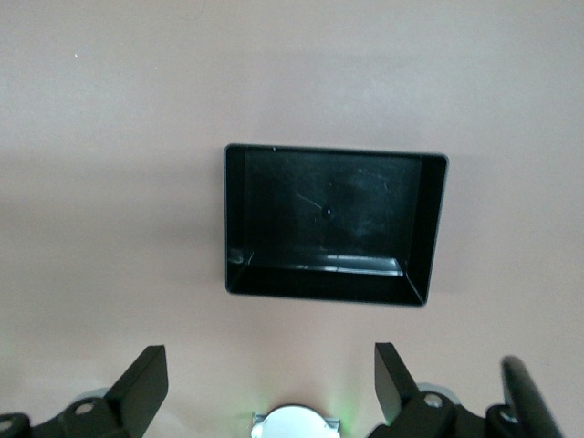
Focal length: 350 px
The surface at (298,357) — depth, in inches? about 28.1 inches
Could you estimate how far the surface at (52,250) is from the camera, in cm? about 69.3 centimeters
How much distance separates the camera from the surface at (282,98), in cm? about 58.6 centimeters
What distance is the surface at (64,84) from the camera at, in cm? about 60.6 centimeters
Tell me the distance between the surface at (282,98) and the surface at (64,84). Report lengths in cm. about 38.1 centimeters
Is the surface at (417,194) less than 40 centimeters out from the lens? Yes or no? no
